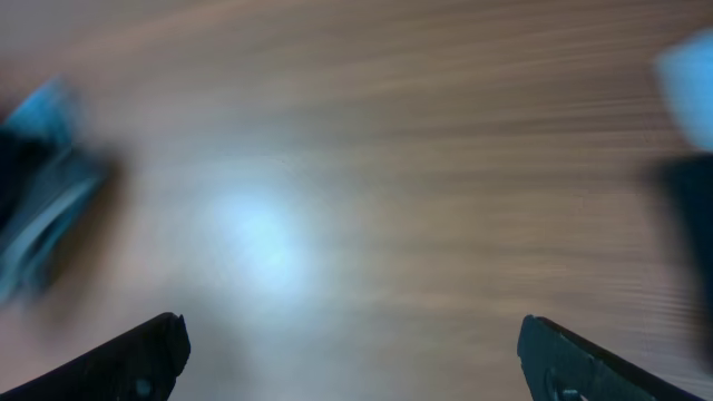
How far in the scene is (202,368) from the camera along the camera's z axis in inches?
14.22

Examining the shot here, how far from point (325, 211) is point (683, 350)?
0.284 metres

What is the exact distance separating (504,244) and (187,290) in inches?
12.74

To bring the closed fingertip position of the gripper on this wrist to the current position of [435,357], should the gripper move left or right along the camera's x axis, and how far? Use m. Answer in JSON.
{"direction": "right", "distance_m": 0.066}

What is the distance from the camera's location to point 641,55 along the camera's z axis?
0.284 m

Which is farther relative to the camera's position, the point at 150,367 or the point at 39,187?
the point at 39,187

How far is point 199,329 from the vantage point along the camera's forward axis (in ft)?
1.224

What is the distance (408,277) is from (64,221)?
461 millimetres

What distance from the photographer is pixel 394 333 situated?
0.992 ft

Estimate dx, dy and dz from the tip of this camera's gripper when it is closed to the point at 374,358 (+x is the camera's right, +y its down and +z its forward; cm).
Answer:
(1.8, 9.9, 20.9)

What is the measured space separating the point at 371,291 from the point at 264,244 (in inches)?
4.85

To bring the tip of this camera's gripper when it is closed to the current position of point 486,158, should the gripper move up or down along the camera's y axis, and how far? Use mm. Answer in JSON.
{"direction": "up", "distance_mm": 70}

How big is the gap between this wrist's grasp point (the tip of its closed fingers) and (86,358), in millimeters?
57

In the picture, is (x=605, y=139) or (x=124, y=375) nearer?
(x=124, y=375)

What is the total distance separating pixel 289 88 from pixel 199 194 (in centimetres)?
15.9

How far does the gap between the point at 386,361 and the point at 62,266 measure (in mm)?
450

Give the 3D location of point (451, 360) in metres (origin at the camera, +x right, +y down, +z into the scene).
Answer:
(0.077, 0.126, 0.282)

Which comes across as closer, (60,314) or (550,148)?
(550,148)

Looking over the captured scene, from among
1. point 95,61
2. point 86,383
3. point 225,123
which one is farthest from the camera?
point 95,61

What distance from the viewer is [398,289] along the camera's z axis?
1.018 ft

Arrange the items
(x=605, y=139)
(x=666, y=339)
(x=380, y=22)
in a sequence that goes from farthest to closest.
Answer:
1. (x=380, y=22)
2. (x=605, y=139)
3. (x=666, y=339)

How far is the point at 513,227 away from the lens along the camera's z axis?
0.289m

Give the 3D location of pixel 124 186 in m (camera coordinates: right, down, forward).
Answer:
(-0.299, -0.017, 0.469)

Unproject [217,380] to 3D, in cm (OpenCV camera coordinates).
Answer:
(-13.3, 17.7, 35.1)

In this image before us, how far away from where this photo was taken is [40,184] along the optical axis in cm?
43.6

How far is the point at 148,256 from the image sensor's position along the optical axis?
1.390 feet

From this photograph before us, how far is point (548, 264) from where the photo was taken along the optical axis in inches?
10.77
